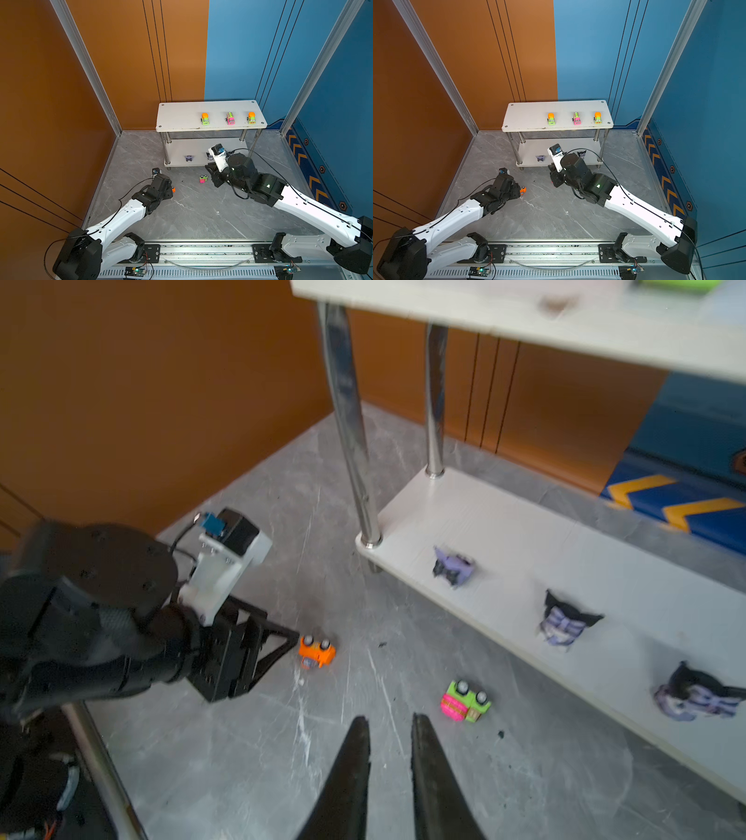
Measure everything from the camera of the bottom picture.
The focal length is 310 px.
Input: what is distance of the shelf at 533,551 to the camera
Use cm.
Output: Close to 39.3 centimetres.
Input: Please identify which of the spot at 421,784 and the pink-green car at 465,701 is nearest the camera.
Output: That would be the spot at 421,784.
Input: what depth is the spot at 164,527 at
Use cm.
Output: Looks like 63.9 centimetres.
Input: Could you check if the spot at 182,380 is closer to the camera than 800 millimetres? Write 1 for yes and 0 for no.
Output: 1
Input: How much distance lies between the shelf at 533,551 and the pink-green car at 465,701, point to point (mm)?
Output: I'd say 195 millimetres.
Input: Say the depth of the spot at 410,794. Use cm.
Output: 32.9 centimetres from the camera.
